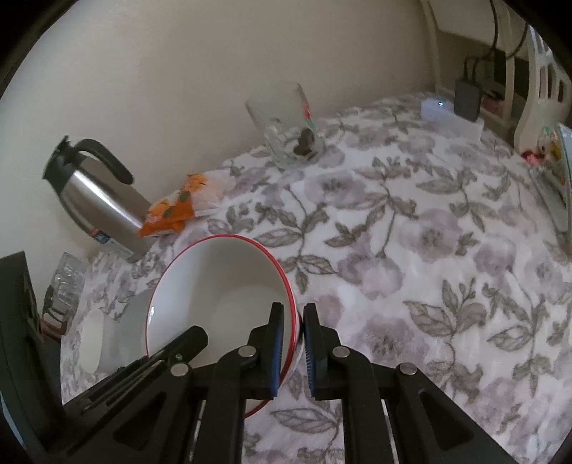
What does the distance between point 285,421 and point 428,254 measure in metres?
0.21

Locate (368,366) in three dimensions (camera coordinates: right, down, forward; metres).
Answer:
(0.028, 0.041, 0.067)

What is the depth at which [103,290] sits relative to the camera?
372mm

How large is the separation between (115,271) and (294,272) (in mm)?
429

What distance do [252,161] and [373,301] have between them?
0.31 m

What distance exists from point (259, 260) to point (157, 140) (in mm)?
408

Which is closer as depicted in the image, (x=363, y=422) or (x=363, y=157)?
(x=363, y=422)

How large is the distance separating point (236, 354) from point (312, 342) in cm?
3.2

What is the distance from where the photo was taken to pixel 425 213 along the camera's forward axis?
206mm

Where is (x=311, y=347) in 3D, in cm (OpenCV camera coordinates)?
(0.9, 3.9, 8.3)

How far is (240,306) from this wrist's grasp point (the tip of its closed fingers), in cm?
5.8

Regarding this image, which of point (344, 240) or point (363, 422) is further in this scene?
point (344, 240)

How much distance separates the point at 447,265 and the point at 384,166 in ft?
0.51

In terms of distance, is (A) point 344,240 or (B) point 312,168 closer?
(A) point 344,240

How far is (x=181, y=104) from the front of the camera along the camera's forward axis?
31.5 centimetres

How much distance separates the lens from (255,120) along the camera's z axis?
260 mm

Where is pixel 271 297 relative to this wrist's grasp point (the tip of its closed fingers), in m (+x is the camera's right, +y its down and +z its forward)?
(-0.015, -0.002, 0.029)

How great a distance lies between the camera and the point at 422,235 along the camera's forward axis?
0.647 ft

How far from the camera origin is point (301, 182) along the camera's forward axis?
0.957 feet

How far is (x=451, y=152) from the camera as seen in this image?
0.23 meters

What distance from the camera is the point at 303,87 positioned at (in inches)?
13.69

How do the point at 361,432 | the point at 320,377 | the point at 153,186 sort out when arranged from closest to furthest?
the point at 361,432
the point at 320,377
the point at 153,186

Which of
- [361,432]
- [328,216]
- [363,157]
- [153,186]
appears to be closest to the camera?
[361,432]

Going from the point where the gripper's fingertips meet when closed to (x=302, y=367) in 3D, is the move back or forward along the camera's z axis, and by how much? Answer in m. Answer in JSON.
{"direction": "forward", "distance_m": 0.050}

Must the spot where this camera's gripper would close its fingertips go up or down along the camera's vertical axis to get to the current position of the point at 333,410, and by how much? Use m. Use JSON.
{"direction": "down", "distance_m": 0.101}

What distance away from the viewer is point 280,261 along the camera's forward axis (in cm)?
24.2

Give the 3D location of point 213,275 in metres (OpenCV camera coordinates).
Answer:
(-0.060, 0.018, 0.164)
